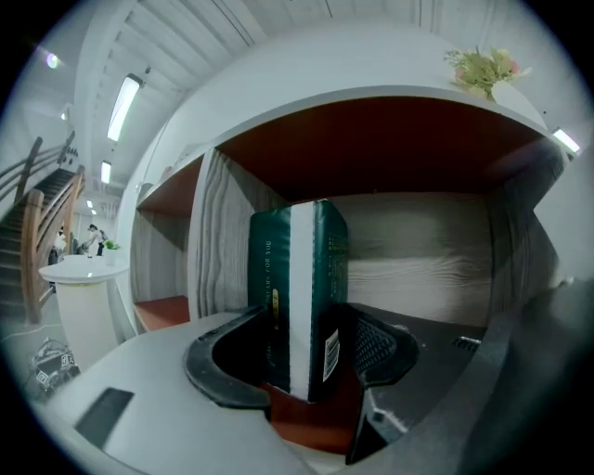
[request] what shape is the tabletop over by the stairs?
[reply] Rounded
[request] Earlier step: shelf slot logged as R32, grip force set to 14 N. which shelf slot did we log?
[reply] The logged shelf slot was R32.
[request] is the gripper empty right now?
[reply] No, there's a green and white package between its jaws.
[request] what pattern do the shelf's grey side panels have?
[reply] They have a wood-grain pattern.
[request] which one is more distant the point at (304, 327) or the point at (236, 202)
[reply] the point at (236, 202)
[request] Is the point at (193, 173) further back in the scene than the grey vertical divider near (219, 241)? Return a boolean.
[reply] true
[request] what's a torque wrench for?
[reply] It tightens a bolt or nut to a set torque.
